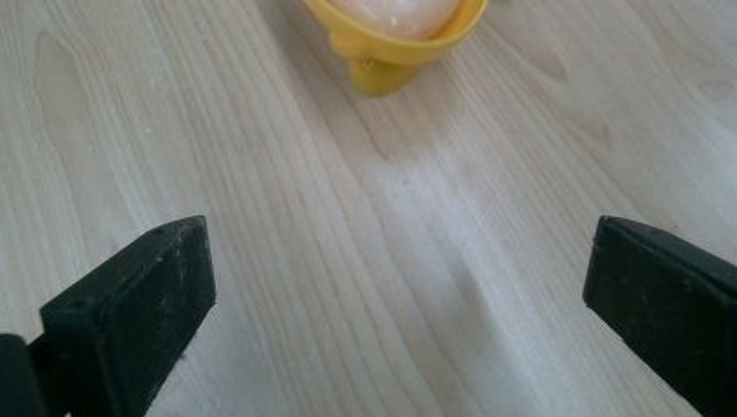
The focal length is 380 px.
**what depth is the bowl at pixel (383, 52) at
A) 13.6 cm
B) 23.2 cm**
A

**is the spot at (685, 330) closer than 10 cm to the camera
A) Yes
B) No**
A

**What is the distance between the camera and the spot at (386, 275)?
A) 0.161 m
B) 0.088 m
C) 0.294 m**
A

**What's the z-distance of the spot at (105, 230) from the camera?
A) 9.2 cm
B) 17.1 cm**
B

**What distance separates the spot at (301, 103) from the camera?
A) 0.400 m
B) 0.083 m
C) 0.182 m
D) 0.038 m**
C

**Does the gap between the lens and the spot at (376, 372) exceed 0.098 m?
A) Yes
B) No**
A

